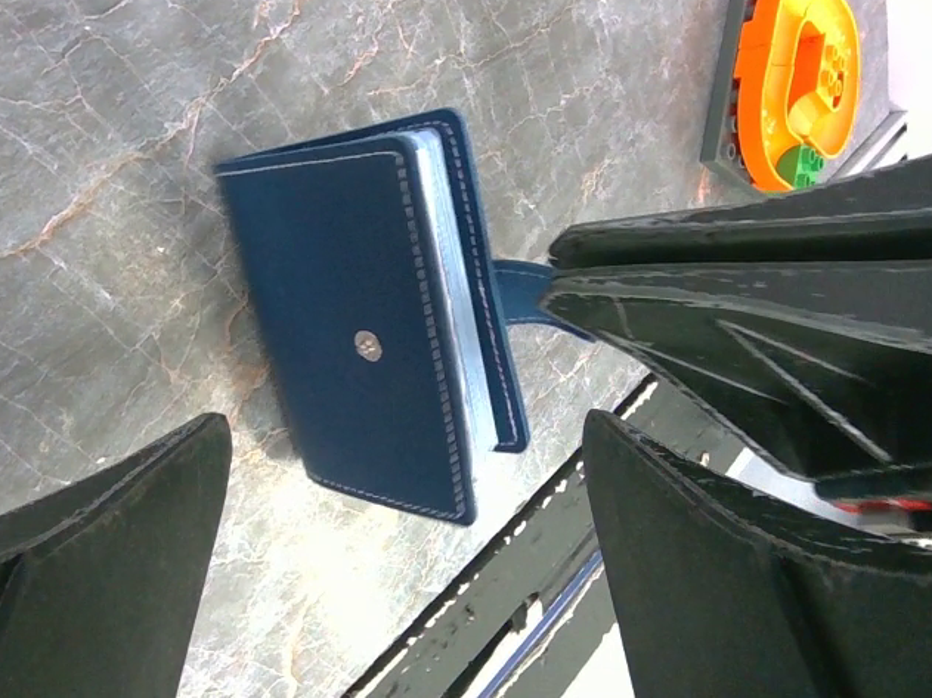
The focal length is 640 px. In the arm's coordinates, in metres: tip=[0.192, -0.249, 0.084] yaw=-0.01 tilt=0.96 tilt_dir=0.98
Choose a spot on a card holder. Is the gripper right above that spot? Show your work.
Card holder: pixel (368, 315)
Where the gripper would land: (259, 379)
Offset right in the image ≈ 0.008 m
Offset up in the image ≈ 0.023 m
Image right, in the arm's axes = (cos(yaw), sin(yaw)) = (cos(-0.01), sin(-0.01)) = (1.000, -0.010)
Image up, in the arm's axes = (-sin(yaw), cos(yaw)) = (0.010, 1.000)
Move = offset right × image right + offset up × image up = 0.008 × (1.000, -0.010) + 0.023 × (0.010, 1.000) = (0.008, 0.023) m
New position = tip + move = (0.192, -0.249) + (0.008, 0.023) = (0.200, -0.226) m
Length of the move = √(0.008² + 0.023²) = 0.024 m
Lined up (within 0.02 m)? 0.024 ≥ 0.02, so no
